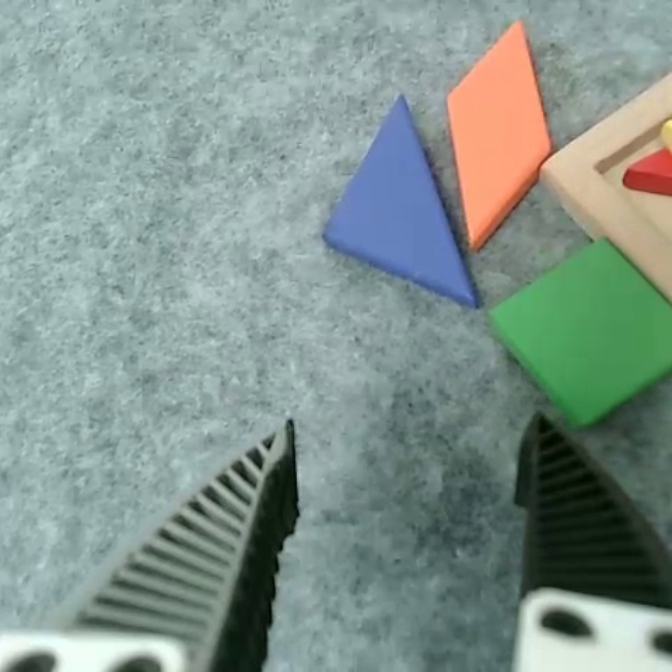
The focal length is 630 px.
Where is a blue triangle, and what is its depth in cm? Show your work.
Position in the image: (399, 210)
Endpoints: (326, 244), (443, 199)
Apparent size = sqrt((443 - 326)^2 + (244 - 199)^2) = 125 px
Actual size: about 3.4 cm
Depth = focal length * actual size / apparent size = 630 * 3.4 / 125 = 17.1 cm
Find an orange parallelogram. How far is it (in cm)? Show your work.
Position in the image: (497, 133)
Endpoints: (452, 142), (547, 127)
Apparent size = sqrt((547 - 452)^2 + (142 - 127)^2) = 96 px
Actual size: about 2.6 cm
Depth = focal length * actual size / apparent size = 630 * 2.6 / 96 = 17.1 cm
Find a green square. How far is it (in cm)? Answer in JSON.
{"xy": [595, 329], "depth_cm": 15.1}
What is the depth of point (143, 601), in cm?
8.2
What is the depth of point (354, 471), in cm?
16.0
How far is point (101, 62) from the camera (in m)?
0.224
